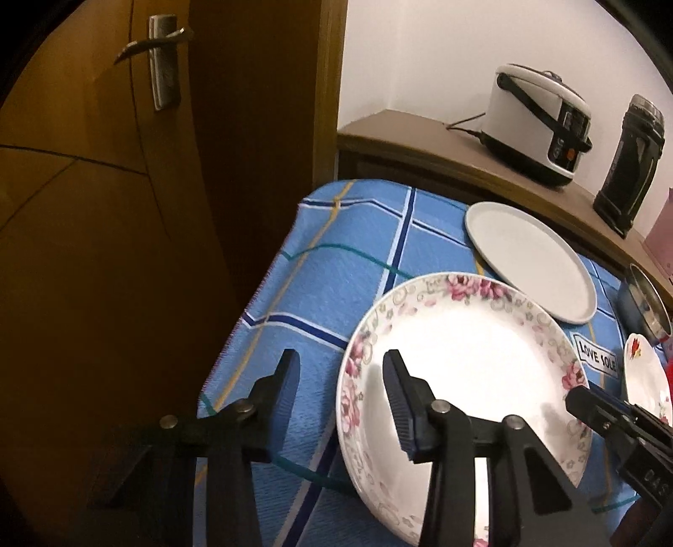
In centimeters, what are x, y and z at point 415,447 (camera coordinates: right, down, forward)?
(2.2, 4.6, 6.2)

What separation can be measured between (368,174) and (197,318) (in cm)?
42.6

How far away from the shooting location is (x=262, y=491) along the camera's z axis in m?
0.092

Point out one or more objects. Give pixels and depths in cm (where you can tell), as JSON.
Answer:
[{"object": "wooden door", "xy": [105, 211]}, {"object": "plain grey plate", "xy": [530, 261], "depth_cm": 22.9}, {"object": "blue checked tablecloth", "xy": [337, 269], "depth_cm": 19.3}, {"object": "black flask", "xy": [631, 160]}]

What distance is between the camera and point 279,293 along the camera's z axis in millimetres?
193

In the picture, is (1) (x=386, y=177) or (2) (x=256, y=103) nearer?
(2) (x=256, y=103)

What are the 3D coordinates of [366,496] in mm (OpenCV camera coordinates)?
(10, 77, 73)

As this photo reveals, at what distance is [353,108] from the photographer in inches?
13.95

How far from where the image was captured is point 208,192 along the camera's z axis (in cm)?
38.8

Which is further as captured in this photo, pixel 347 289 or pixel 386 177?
pixel 386 177

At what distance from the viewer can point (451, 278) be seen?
16.2cm

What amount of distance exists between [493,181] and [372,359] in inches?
12.57

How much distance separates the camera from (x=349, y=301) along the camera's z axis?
0.575 feet

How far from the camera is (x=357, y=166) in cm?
36.7

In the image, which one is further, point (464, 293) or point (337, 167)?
point (337, 167)

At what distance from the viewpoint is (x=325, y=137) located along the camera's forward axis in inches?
11.53

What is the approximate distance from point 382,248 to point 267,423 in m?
0.173

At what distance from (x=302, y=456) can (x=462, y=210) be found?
0.305 m
